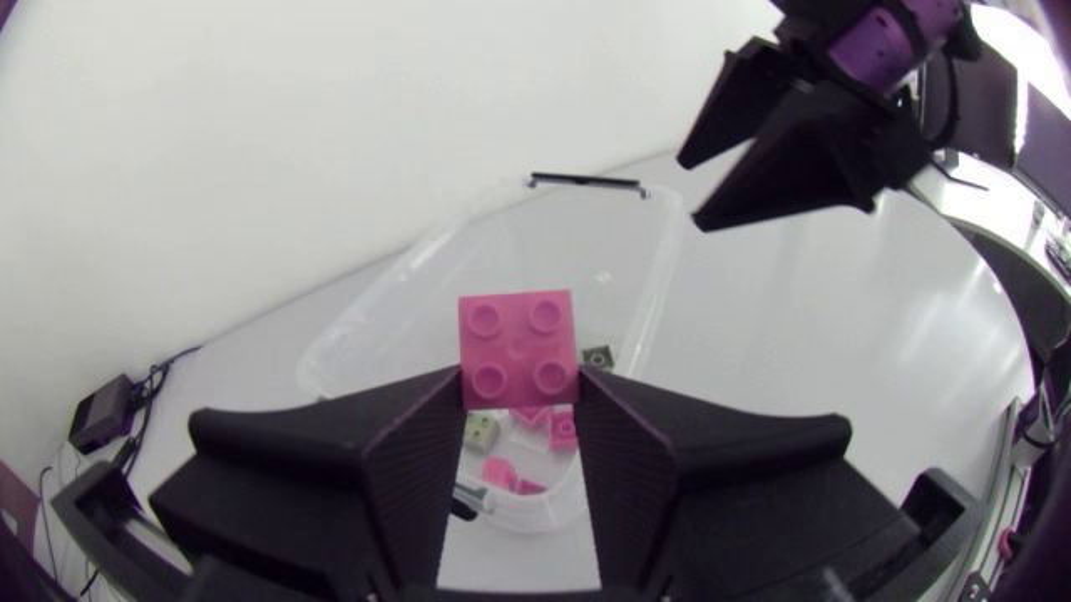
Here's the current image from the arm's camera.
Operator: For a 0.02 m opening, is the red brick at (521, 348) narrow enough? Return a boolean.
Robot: False
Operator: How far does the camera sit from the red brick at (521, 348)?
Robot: 10.1 cm from the camera.
